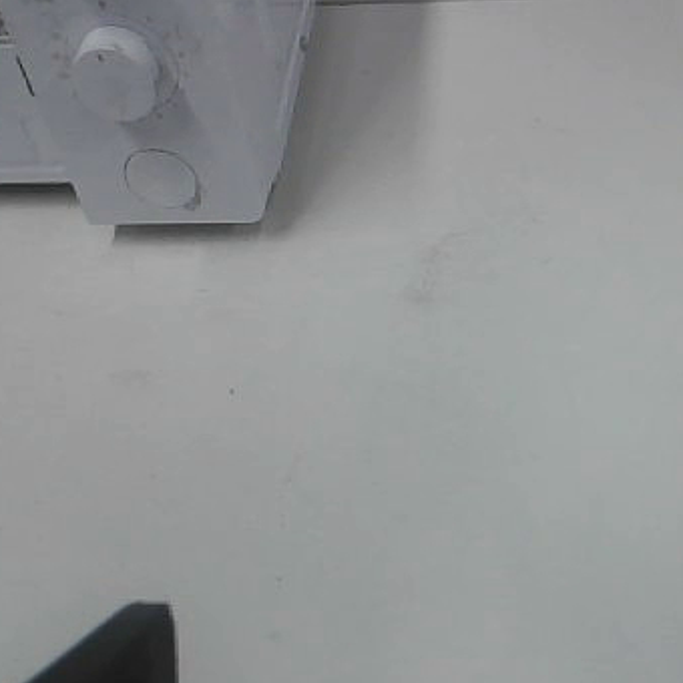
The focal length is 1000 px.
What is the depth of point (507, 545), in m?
0.405
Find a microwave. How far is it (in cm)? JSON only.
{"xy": [137, 87], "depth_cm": 43.9}
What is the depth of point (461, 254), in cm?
51.8
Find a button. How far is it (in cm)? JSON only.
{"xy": [159, 177], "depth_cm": 49.5}
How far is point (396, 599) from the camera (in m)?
0.392
